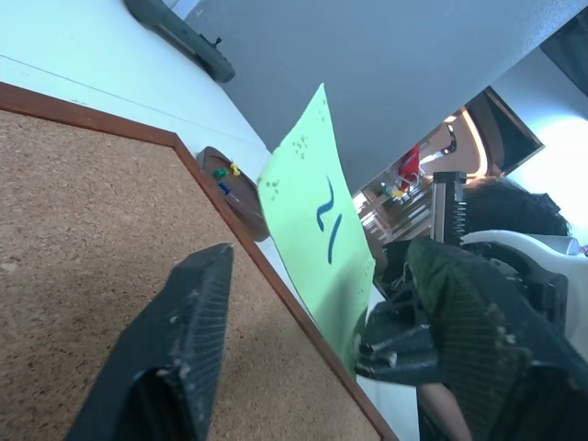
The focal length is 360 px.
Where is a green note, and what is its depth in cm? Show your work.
Position in the image: (309, 211)
Edge pixels: (289, 133), (352, 356)
Span in the image = sqrt((352 - 289)^2 + (356 - 133)^2) = 232 px
True span ≈ 6.7 cm
Distance = focal length * true span / span in the image = 360 * 6.7 / 232 = 10.4 cm
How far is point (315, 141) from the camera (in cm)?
10.5
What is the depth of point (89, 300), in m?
0.131
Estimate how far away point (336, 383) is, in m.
0.243
